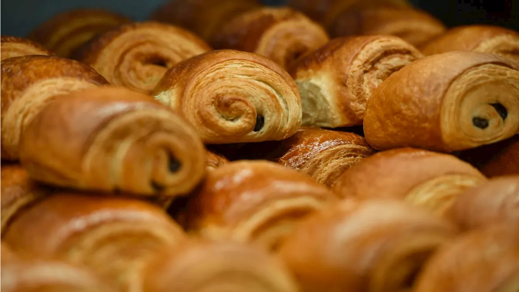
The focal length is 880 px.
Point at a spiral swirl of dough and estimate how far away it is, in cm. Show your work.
Pixel: (233, 96)
Edge pixels: (161, 82), (301, 111)
Span in pixels = sqrt((301 - 161)**2 + (111 - 82)**2) = 143 px
Physical span ~ 8.9 cm
Distance from the camera = focal length * physical span / span in pixels = 880 * 8.9 / 143 = 54.8 cm
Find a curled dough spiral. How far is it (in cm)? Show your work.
Pixel: (113, 144)
Edge pixels: (25, 135), (204, 155)
Span in pixels = sqrt((204 - 25)**2 + (155 - 135)**2) = 180 px
Physical span ~ 8.8 cm
Distance from the camera = focal length * physical span / span in pixels = 880 * 8.8 / 180 = 43.0 cm
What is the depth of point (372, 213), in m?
0.398
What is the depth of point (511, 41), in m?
0.616
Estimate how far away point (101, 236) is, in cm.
41.0
